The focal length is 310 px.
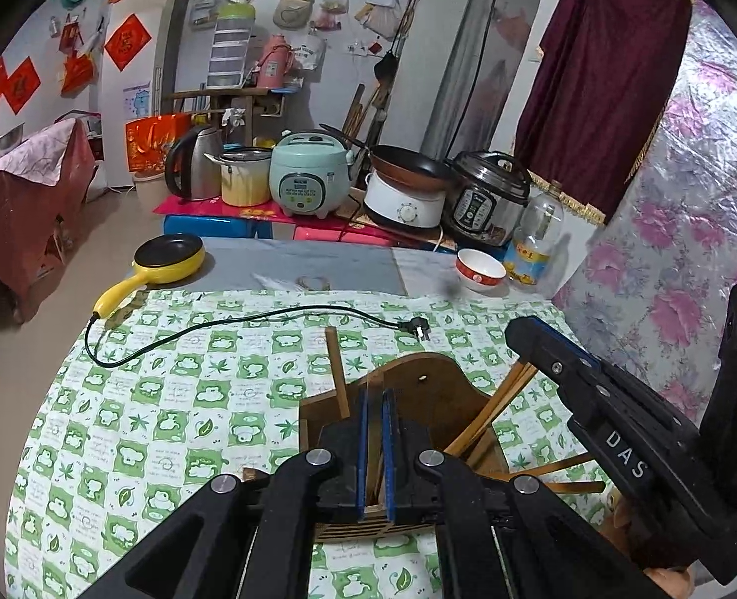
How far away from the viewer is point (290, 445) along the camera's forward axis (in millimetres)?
296

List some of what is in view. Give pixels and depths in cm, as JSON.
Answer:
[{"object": "yellow frying pan", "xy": [170, 261], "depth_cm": 48.1}, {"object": "wooden utensil holder", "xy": [424, 395], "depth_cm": 18.8}, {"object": "red-and-white bowl", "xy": [479, 276], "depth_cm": 61.8}, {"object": "oil bottle", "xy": [536, 246], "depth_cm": 64.7}]

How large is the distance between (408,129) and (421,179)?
1509 millimetres

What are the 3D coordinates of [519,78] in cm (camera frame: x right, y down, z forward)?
(57.9, -88.1, 86.0)

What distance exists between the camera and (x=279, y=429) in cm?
30.8

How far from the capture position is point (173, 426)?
0.889ft

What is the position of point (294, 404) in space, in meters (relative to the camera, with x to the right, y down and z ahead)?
(-0.089, 0.123, 0.340)

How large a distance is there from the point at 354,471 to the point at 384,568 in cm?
24.0

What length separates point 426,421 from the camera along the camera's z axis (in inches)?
8.08

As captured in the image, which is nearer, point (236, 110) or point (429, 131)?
point (236, 110)

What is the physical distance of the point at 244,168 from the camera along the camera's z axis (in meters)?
0.705

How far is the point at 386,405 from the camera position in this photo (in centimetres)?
10.9

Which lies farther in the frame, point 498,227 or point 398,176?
point 498,227

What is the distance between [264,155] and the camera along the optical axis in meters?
0.713

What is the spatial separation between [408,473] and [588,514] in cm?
40.8

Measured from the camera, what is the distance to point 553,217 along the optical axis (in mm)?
620

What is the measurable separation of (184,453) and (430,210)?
748 millimetres

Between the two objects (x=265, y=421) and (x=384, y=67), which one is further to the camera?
(x=384, y=67)
